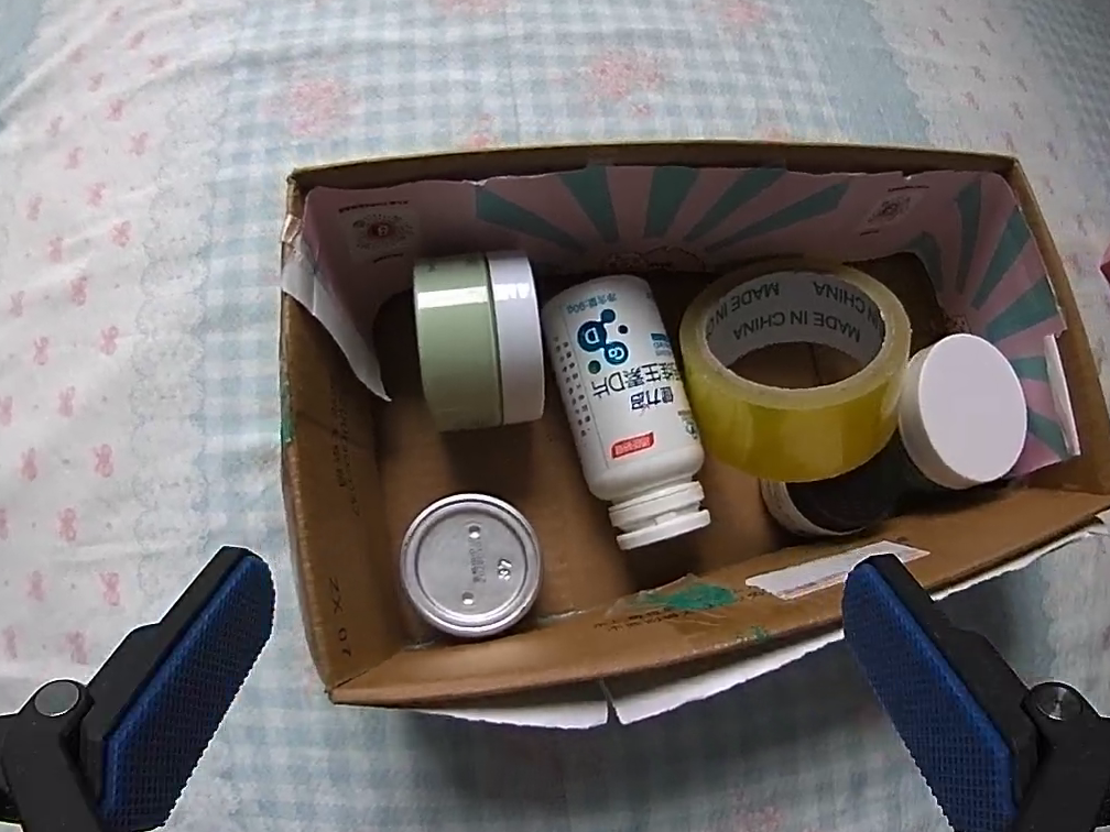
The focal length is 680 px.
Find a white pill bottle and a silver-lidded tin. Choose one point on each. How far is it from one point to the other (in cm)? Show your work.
White pill bottle: at (628, 407), depth ≈ 25.2 cm
Silver-lidded tin: at (470, 567), depth ≈ 23.6 cm
Gap across the image ≈ 8.1 cm
Depth gap = 25.2 − 23.6 = 1.6 cm
Distance = √(gap across the image² + depth gap²) = √(8.1² + 1.6²) = 8.3 cm
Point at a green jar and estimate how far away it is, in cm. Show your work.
Position in the image: (476, 341)
Edge pixels: (470, 255), (488, 428)
Apparent size = √((488 − 470)² + (428 − 255)²) = 174 px
Real size ≈ 6.4 cm
Distance = focal length × real size / apparent size = 680 × 6.4 / 174 = 25.0 cm
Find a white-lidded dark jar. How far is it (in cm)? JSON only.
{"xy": [969, 409], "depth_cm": 26.0}
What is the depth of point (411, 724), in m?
0.249
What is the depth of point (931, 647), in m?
0.080
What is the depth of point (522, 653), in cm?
19.8
